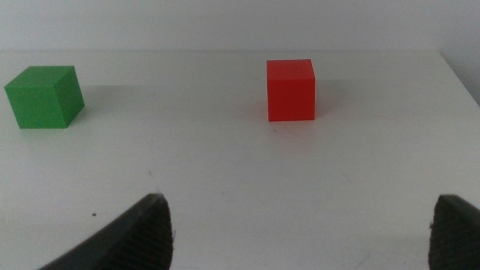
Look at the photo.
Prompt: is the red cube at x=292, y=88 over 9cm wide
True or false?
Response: False

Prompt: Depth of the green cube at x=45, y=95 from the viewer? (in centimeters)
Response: 44.2cm

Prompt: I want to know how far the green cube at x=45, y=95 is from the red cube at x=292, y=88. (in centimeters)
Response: 25.2cm

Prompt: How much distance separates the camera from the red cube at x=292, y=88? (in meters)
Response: 0.443m

